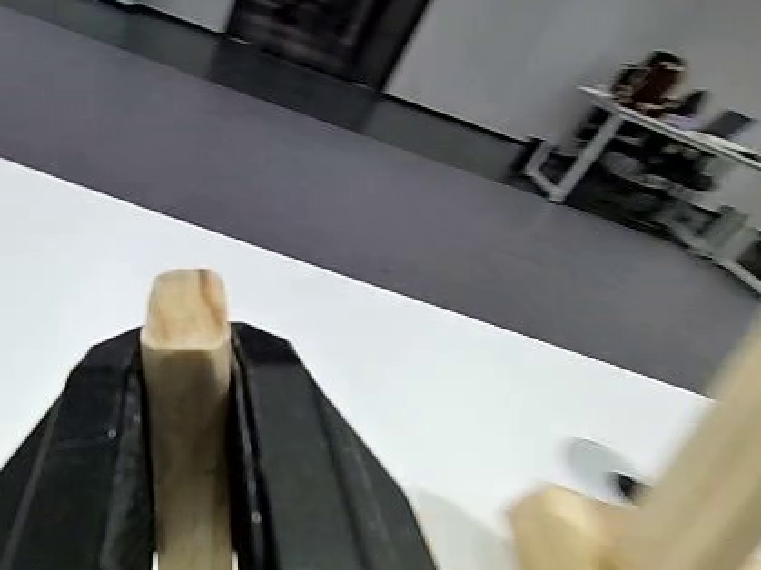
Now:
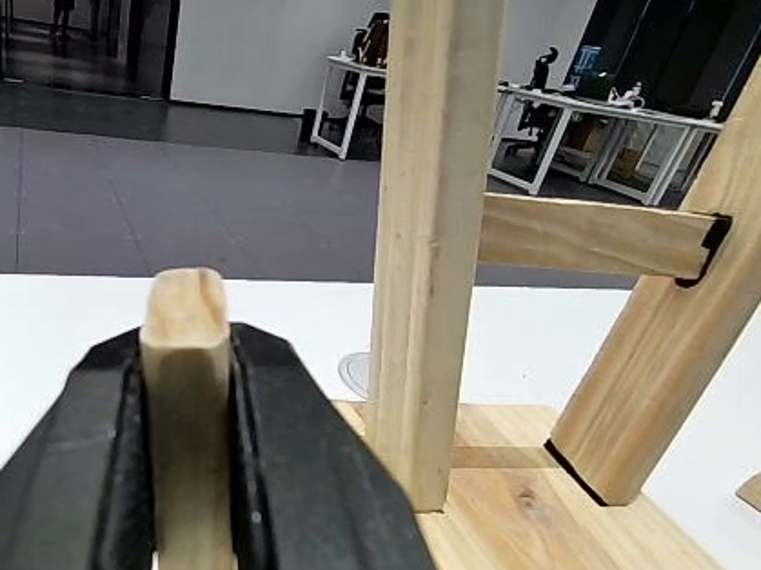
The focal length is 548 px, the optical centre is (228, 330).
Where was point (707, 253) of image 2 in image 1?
out of view
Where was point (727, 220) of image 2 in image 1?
out of view
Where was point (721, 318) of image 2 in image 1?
out of view
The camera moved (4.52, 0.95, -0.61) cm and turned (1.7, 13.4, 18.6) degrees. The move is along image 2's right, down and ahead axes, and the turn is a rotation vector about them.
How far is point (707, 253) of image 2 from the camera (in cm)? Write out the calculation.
In image 1: out of view, so can't triangulate
Depth ≈ 20.7 cm
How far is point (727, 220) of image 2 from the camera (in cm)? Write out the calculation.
In image 1: out of view, so can't triangulate
Depth ≈ 20.6 cm
